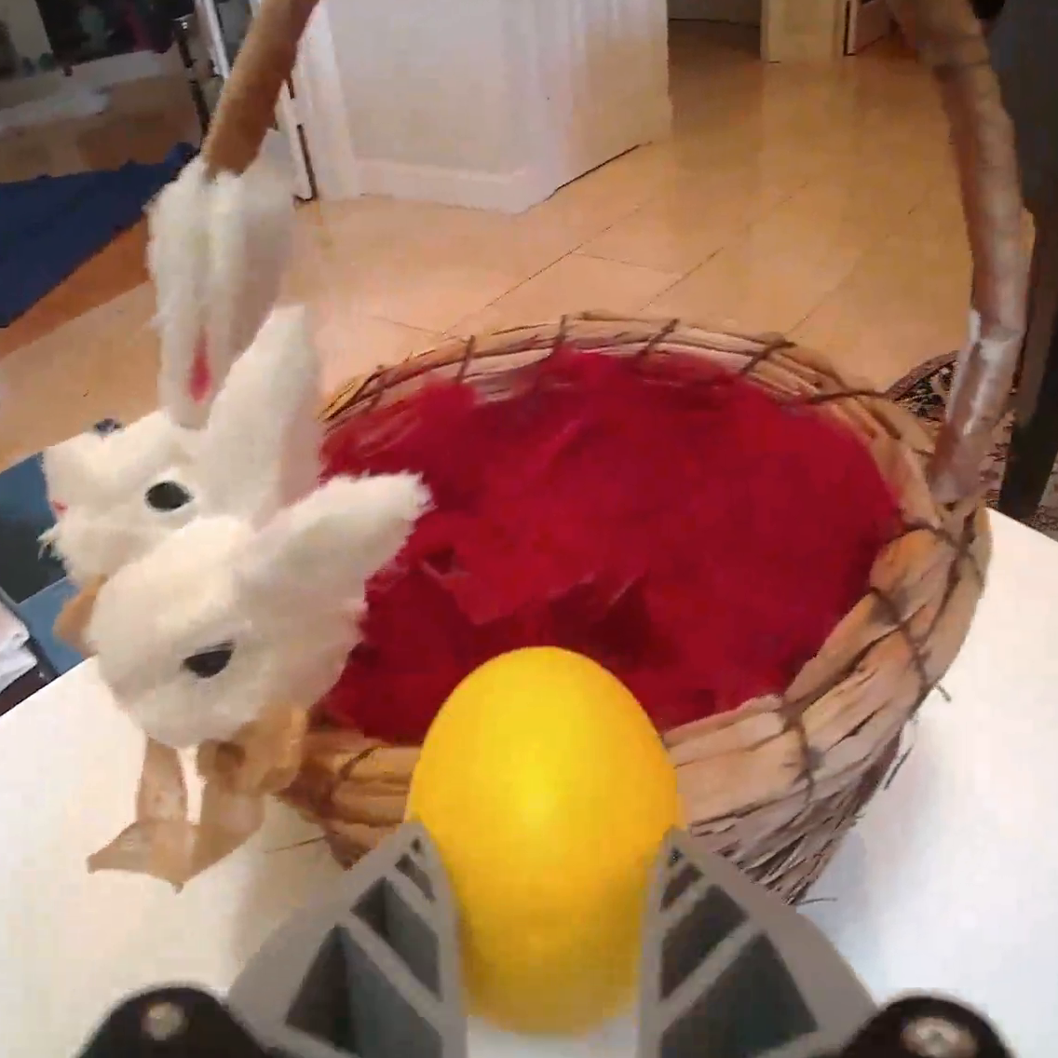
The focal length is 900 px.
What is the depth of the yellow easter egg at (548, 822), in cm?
12.6
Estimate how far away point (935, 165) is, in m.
3.066
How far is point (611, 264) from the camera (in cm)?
260.9
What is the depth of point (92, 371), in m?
2.442
